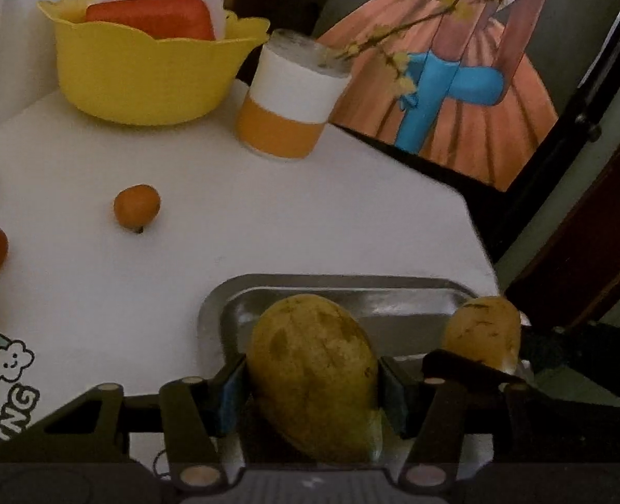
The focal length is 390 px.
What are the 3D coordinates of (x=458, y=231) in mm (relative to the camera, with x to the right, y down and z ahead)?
(158, -23, 389)

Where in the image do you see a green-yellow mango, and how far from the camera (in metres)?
[315, 378], 0.128 metres

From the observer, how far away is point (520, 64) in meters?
0.648

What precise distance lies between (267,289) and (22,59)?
29.9 centimetres

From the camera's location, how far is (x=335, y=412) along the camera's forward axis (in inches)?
4.94

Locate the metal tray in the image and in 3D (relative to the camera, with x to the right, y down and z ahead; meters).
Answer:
(361, 287), at (0.032, 0.022, 0.233)

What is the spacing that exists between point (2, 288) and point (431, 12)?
28.75 inches

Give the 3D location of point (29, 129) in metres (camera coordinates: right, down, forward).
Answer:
(-0.235, -0.106, 0.248)

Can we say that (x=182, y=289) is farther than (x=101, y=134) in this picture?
No

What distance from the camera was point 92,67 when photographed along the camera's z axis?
22.9 cm

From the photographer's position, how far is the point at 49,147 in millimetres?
242

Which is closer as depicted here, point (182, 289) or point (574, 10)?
point (182, 289)

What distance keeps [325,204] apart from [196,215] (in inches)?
4.47

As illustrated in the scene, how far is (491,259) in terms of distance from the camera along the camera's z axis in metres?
1.043

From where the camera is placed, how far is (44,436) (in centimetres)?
6.0

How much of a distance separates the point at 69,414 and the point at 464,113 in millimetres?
823

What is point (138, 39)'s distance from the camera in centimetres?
21.0

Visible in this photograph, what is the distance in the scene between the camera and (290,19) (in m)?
0.578
